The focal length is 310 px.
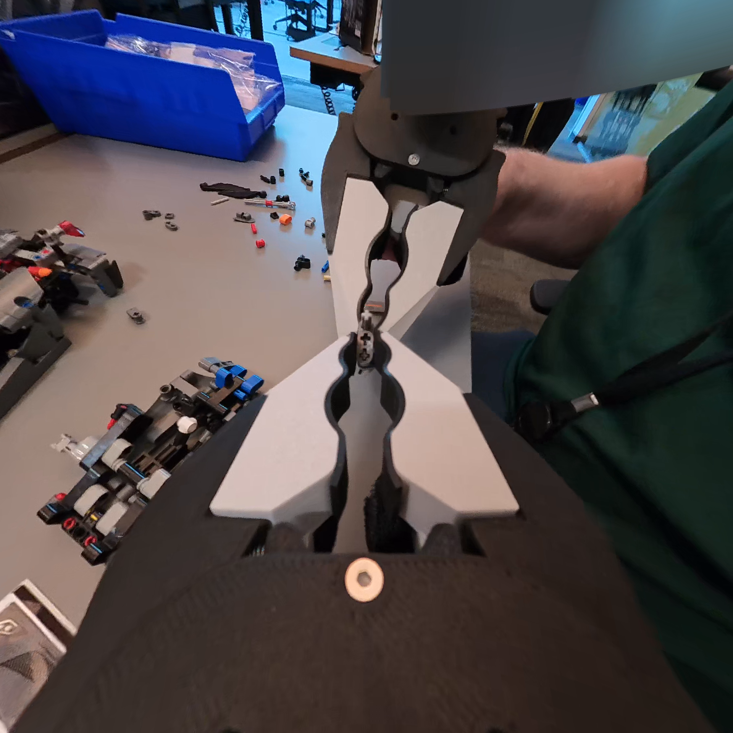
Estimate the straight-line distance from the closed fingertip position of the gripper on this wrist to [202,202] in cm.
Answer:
35.8

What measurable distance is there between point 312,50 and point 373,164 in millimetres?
1757

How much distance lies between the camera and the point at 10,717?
12.7 centimetres

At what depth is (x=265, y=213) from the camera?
0.385m

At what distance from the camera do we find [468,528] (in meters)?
0.061

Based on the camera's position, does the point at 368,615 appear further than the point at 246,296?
No

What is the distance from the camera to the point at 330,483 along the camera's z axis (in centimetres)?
6.9

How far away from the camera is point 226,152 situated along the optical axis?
447mm

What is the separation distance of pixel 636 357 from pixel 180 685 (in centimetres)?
25.0

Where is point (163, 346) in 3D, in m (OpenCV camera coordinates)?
(-0.163, -0.016, 0.247)

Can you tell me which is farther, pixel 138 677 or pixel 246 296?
pixel 246 296

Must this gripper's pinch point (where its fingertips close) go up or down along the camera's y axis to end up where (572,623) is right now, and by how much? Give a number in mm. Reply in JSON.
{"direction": "down", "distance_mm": 53}

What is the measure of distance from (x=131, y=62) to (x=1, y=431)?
1.462ft

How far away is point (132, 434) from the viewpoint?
0.183 m

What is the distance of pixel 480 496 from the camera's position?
6.6 centimetres

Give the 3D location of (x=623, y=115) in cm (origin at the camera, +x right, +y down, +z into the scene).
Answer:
(253.5, -248.2, 303.7)

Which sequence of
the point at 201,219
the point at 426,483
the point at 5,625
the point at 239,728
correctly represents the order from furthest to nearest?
the point at 201,219, the point at 5,625, the point at 426,483, the point at 239,728

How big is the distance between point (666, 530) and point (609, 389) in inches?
3.14

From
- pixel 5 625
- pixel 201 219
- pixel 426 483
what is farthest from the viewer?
pixel 201 219

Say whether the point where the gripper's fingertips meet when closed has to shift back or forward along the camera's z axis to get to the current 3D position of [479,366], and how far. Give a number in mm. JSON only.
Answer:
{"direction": "forward", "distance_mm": 235}

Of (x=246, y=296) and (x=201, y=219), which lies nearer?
(x=246, y=296)

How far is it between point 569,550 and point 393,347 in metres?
0.079

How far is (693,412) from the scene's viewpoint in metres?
0.161

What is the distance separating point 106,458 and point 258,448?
0.507ft

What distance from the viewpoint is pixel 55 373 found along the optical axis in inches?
8.69

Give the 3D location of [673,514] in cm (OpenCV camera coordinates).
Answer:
(16.2, 7.8, 16.2)

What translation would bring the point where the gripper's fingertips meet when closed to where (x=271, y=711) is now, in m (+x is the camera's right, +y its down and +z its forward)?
(-0.012, 0.057, -0.114)
